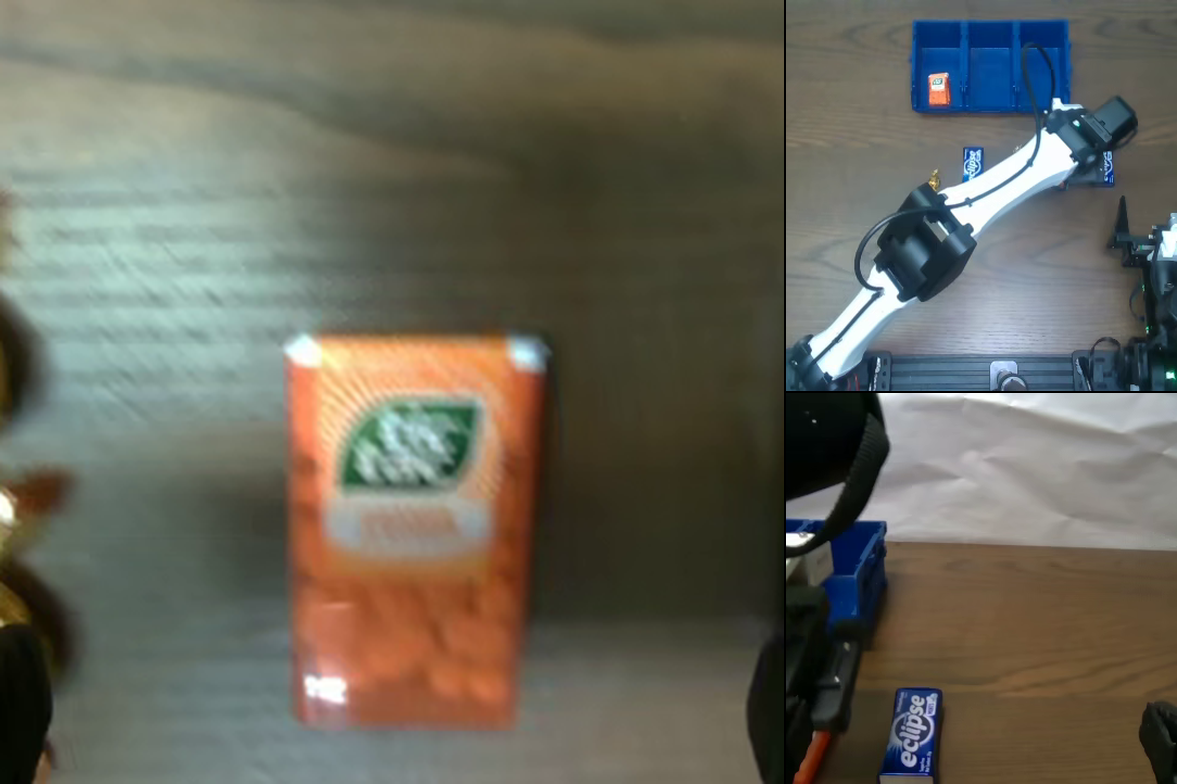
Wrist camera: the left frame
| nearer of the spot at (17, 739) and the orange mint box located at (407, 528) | The spot at (17, 739) |
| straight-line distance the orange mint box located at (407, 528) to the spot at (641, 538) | 1.8 in |
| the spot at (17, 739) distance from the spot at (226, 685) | 1.9 in |
